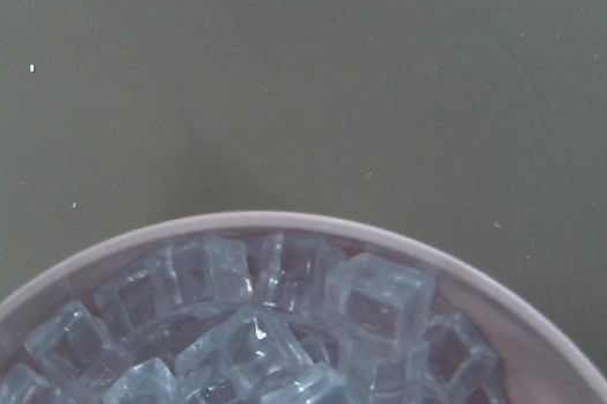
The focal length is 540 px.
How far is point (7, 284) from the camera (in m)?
0.231
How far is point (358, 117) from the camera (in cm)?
22.1
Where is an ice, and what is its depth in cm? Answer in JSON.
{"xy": [72, 346], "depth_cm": 16.3}
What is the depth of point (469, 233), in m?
0.218
